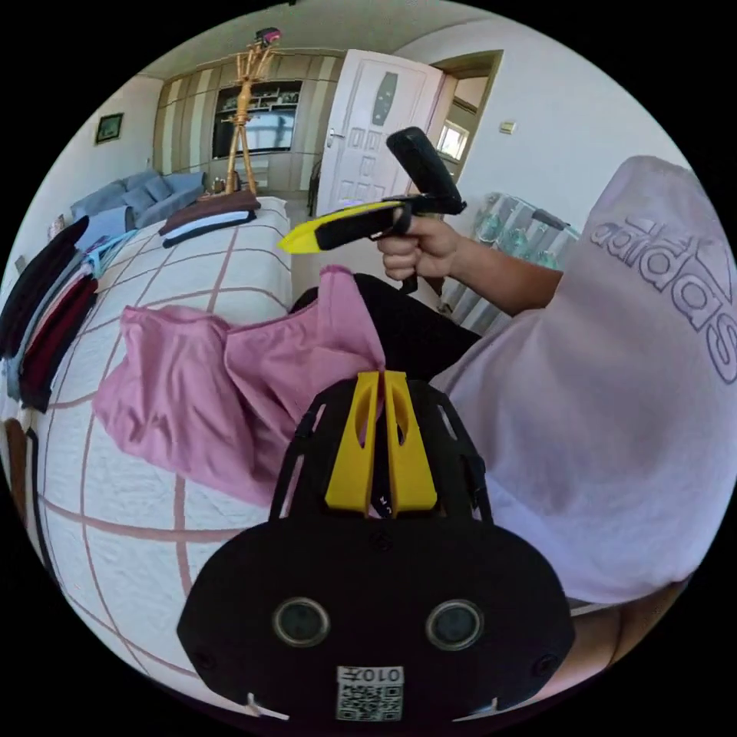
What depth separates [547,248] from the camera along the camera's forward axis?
64.9 cm

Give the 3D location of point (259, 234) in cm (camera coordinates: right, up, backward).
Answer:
(-32.6, 41.3, -49.7)

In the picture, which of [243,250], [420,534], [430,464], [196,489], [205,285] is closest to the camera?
[420,534]

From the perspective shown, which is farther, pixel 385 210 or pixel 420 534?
pixel 385 210

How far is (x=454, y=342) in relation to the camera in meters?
0.413

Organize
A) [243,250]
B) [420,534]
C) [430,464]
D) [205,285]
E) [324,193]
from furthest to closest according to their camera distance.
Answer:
1. [324,193]
2. [243,250]
3. [205,285]
4. [430,464]
5. [420,534]

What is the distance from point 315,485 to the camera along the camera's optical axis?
0.066m

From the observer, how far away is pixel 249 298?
0.334 meters

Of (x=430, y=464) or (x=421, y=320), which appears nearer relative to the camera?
(x=430, y=464)

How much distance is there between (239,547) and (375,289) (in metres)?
0.492

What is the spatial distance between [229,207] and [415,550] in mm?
847

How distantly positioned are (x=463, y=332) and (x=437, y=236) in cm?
26.8

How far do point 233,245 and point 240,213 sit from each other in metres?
0.188

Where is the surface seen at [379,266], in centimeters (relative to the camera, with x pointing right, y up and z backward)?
(7.0, 96.9, -175.9)

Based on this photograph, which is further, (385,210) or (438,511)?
(385,210)

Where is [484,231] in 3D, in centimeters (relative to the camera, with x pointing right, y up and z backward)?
(61.7, 79.3, -92.4)

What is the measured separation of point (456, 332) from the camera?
0.431 metres

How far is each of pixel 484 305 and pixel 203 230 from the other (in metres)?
1.268

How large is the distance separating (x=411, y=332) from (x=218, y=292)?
37.4cm

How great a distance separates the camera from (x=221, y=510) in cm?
15.7

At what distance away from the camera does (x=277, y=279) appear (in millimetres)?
406

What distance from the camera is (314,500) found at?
0.203 feet

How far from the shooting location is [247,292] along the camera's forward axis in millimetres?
342
